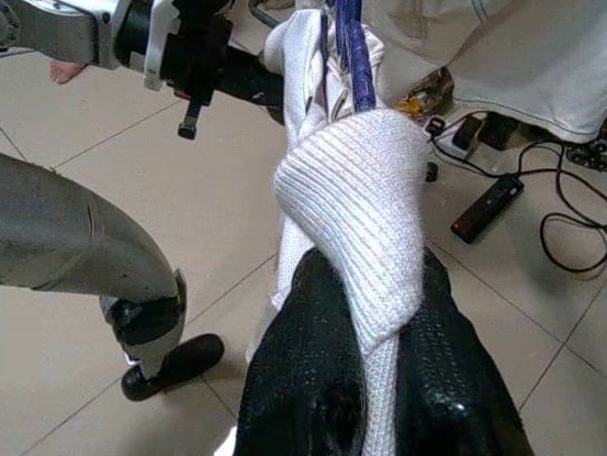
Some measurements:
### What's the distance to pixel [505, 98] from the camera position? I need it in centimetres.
63.3

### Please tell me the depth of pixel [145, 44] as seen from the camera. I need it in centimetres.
29.0

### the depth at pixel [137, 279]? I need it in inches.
20.1

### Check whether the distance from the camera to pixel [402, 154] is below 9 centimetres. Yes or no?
Yes.

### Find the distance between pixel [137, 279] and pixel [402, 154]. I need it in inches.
19.4

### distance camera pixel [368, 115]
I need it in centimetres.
7.3

